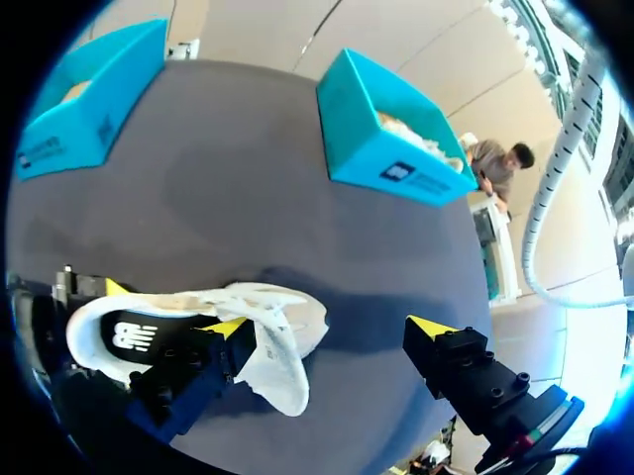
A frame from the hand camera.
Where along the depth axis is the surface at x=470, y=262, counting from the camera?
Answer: 582 mm
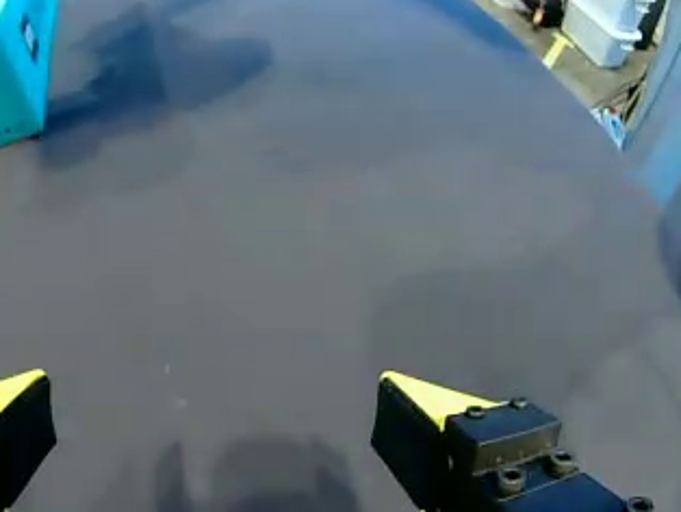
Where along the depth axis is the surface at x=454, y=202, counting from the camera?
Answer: 412 mm
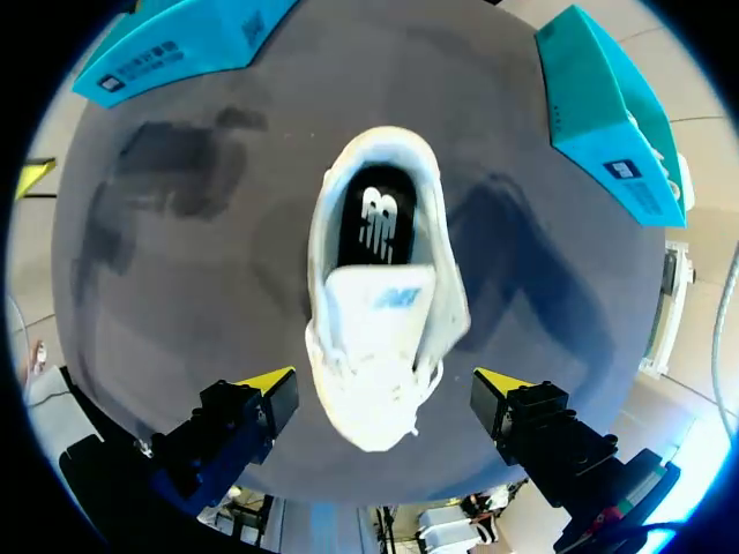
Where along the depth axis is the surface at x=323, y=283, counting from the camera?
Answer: 135 mm
